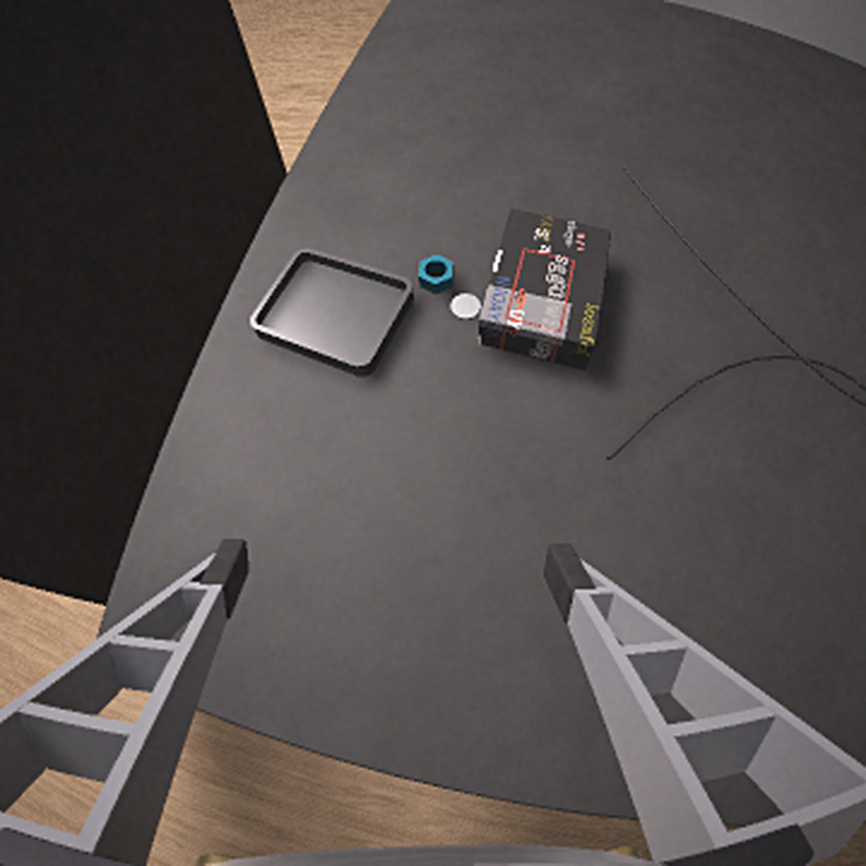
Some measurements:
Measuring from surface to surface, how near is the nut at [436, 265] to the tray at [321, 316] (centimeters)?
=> 0.8 centimetres.
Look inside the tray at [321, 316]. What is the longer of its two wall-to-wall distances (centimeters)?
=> 9.6 centimetres.
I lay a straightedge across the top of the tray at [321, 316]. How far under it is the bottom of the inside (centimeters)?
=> 1.2 centimetres.
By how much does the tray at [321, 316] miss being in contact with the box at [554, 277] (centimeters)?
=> 5.7 centimetres.
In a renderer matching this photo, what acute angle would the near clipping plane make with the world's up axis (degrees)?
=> 67°.
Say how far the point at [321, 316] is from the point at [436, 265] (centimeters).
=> 9.8 centimetres.
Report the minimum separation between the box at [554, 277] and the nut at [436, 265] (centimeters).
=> 3.1 centimetres.
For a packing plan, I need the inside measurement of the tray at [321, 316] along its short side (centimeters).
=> 7.5 centimetres.
